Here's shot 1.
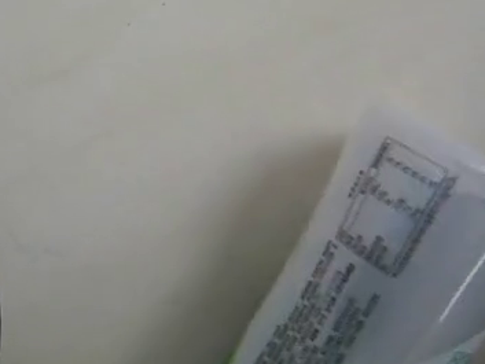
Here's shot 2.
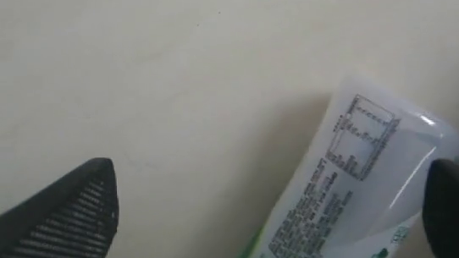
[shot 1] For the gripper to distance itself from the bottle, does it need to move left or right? Left.
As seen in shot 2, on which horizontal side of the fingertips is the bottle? Right.
